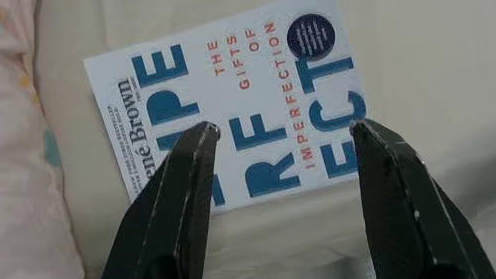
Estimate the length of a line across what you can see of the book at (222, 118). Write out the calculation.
Physical size ≈ 20.3 cm
Edges: (114, 152), (359, 75)
Apparent size = √((359 - 114)² + (152 - 75)²) = 257 px
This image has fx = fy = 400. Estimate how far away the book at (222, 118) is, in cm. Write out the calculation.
Depth = focal length · physical size / apparent size = 400 · 20.3 / 257 = 31.6 cm
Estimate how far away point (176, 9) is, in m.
0.403
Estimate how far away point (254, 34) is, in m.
0.316
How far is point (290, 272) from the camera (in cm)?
73.6
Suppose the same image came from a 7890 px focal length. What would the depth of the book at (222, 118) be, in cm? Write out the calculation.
Depth = focal length · physical size / apparent size = 7890 · 20.3 / 257 = 623.2 cm
